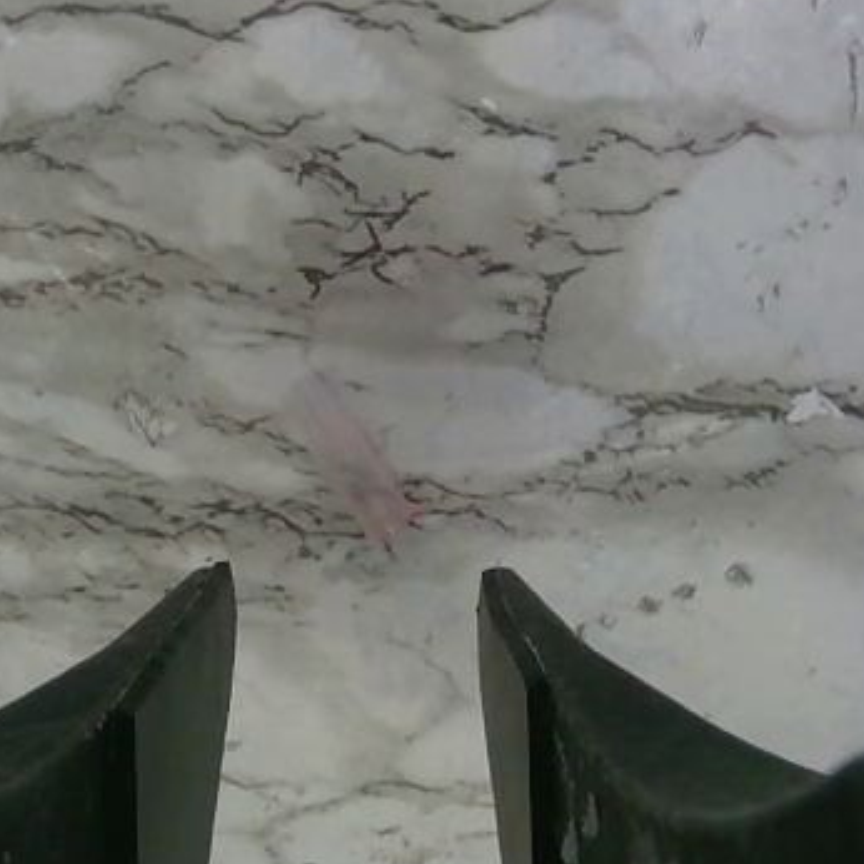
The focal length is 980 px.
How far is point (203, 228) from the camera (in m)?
0.17
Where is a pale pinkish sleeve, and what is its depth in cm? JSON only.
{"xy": [343, 445], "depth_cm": 18.6}
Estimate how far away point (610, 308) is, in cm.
17.2
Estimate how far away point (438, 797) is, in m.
0.23
